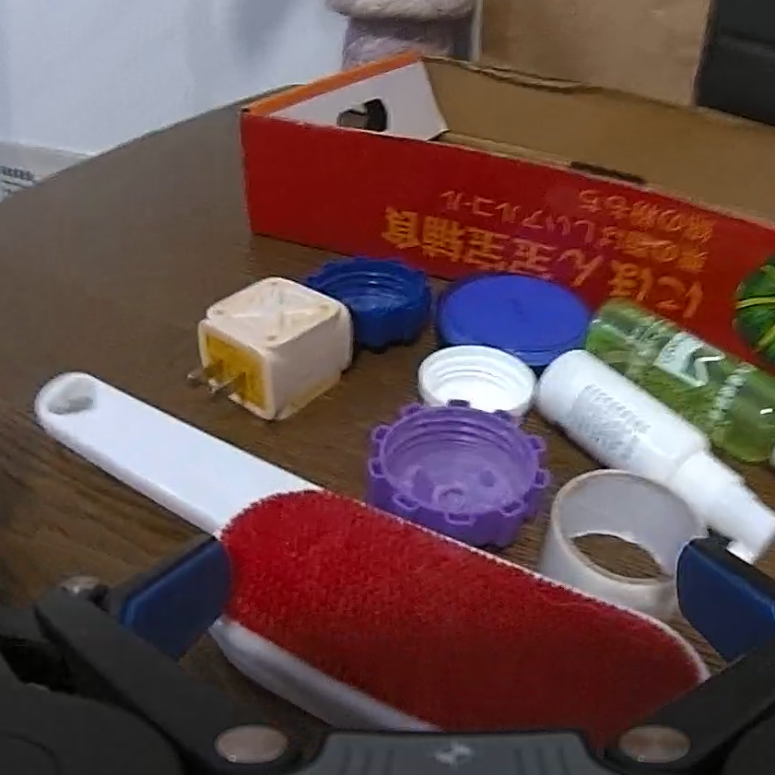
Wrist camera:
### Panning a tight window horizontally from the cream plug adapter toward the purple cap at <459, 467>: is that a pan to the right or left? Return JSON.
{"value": "right"}

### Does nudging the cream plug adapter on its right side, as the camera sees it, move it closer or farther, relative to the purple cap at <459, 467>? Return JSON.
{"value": "farther"}

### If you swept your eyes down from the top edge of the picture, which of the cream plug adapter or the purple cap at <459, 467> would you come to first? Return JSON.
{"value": "the cream plug adapter"}

